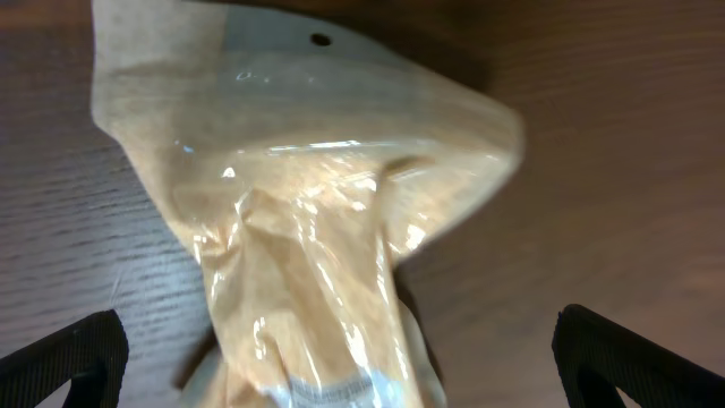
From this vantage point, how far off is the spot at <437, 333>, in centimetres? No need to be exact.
The camera is 20 centimetres from the spot at <437, 333>.
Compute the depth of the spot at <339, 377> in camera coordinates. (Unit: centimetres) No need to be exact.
Looks like 15 centimetres.
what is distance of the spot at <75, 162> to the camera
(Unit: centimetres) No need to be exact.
Maybe 14 centimetres.
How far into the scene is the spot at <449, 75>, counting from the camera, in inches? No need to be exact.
Roughly 6 inches.
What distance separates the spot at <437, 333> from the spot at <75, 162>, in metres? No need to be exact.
Somewhere around 0.19 metres.
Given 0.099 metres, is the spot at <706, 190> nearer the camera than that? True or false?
False
